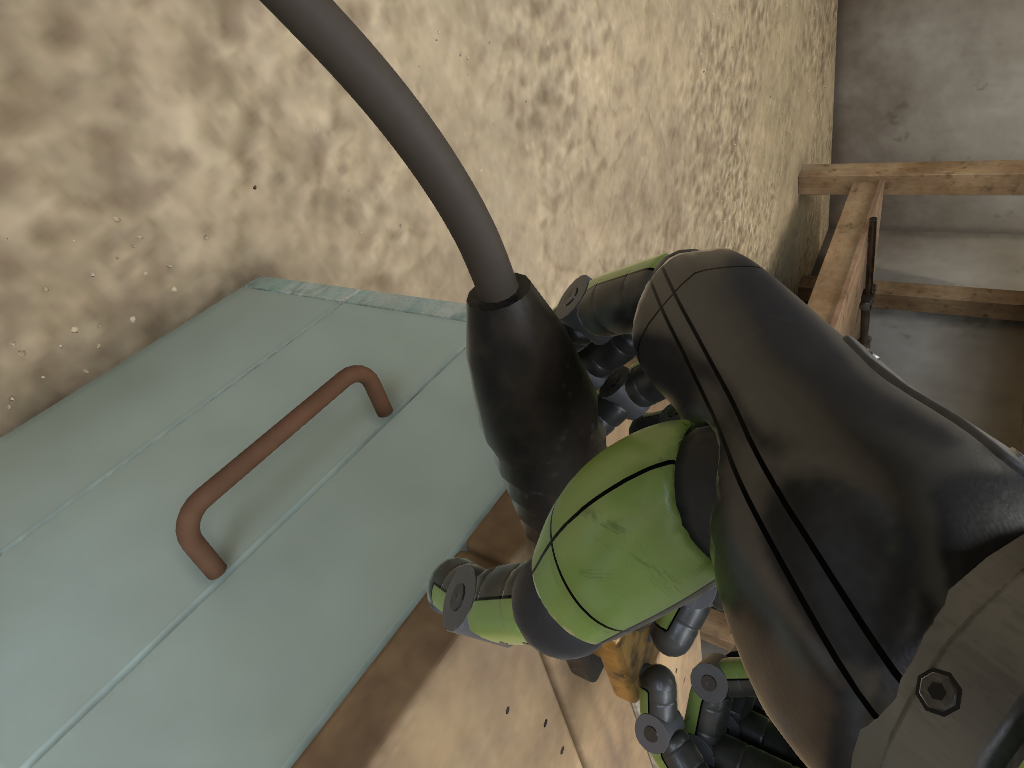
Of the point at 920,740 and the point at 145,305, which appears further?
the point at 145,305

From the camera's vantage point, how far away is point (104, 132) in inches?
15.18

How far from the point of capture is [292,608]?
215 millimetres

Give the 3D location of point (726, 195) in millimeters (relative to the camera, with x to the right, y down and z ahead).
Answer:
(500, -440, 1412)

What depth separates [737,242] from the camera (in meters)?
1.55

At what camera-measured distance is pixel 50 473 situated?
0.32m

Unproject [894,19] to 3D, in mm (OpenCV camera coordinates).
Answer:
(1231, -1173, 1948)

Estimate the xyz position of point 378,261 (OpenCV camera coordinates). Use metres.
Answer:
(-0.130, -0.119, 0.589)

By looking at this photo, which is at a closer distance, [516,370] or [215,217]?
[516,370]

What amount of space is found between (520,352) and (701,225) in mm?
1283

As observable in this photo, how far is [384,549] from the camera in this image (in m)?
0.23

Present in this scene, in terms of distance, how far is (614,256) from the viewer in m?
1.00

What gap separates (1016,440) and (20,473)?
224.4cm

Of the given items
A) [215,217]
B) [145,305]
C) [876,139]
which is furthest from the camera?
[876,139]

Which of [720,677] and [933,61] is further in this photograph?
[933,61]

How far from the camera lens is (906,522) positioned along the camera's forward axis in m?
0.07

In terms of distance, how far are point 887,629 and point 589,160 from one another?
89.1 cm

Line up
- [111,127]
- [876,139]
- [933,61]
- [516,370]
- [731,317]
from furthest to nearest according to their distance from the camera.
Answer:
[876,139] > [933,61] > [111,127] > [516,370] > [731,317]

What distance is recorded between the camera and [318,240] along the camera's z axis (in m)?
0.53

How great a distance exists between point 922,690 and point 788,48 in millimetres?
1941

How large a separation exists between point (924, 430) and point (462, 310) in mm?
302

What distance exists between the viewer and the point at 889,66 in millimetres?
2051

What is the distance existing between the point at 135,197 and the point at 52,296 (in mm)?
83
